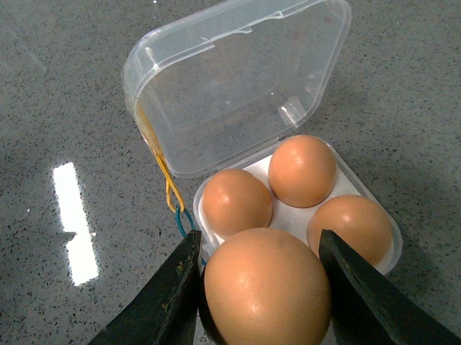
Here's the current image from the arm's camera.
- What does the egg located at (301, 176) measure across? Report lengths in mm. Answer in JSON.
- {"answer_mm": 41}
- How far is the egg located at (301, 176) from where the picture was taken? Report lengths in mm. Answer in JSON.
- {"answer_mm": 166}
